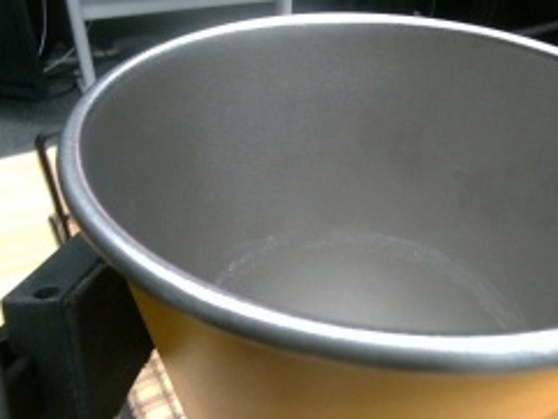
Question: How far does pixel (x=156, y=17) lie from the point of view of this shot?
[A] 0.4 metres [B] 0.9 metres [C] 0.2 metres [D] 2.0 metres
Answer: D

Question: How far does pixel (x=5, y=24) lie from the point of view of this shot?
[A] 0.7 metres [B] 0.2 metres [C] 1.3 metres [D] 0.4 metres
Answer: C

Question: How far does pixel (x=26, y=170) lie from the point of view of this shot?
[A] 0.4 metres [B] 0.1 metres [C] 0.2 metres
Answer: A

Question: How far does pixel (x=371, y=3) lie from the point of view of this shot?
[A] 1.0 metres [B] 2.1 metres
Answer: B

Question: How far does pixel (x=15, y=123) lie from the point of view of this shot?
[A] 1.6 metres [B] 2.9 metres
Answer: A

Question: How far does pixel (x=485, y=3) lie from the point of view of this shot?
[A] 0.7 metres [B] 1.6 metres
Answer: B

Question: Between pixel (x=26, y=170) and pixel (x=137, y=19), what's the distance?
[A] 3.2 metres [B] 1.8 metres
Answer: B

